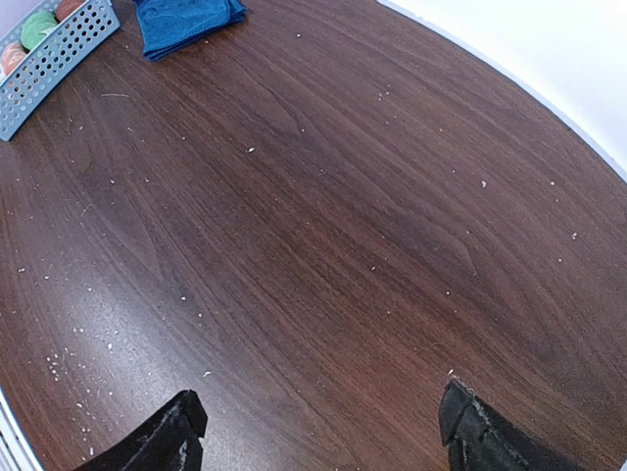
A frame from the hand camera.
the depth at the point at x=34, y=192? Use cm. ~31.5 cm.
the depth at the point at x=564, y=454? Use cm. ~19.8 cm.
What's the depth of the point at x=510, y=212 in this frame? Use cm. ~27.7 cm.
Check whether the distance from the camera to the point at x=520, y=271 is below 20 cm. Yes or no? No.
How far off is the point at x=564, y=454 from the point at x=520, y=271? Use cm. ~18.5 cm.
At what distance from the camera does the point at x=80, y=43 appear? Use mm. ~366 mm.
